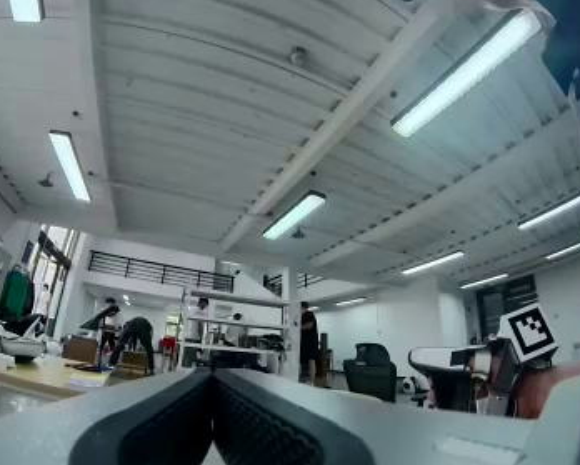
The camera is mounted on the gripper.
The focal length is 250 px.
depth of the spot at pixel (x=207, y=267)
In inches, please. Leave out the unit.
230.9
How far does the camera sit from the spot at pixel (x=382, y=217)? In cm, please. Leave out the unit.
381.4
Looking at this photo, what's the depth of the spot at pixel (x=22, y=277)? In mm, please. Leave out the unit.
2652
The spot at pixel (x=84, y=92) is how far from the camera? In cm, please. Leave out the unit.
131.2
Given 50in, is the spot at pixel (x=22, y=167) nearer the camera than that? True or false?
false
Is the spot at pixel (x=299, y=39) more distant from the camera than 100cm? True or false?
true
